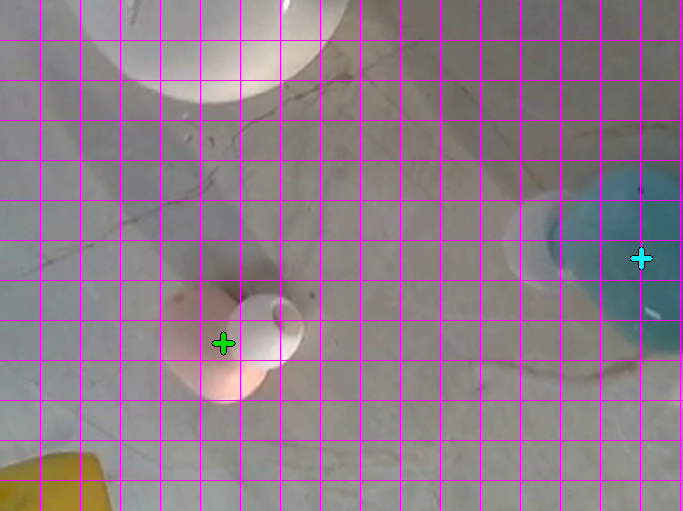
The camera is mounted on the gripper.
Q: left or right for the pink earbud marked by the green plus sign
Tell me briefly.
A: Left, that's it.
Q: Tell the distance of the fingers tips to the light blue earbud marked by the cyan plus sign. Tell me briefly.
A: Distance is 37 millimetres.
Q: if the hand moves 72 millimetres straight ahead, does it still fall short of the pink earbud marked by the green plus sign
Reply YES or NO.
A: NO.
